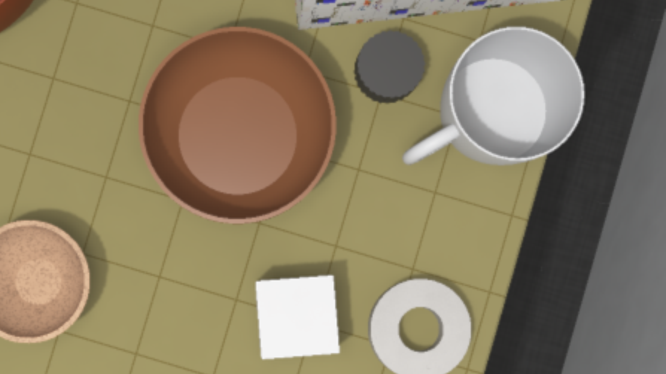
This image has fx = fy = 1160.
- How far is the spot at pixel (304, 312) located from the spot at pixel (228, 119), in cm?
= 15.4
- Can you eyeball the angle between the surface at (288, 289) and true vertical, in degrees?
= 90
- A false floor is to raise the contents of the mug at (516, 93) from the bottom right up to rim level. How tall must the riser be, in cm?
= 7.1
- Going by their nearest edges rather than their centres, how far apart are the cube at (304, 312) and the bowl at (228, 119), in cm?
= 4.0
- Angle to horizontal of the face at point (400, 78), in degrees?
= 0
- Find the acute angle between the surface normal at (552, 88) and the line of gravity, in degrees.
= 83
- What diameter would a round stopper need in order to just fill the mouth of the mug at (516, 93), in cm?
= 8.6
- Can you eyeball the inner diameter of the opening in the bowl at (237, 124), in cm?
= 12.7
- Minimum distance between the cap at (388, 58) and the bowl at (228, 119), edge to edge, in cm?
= 3.2
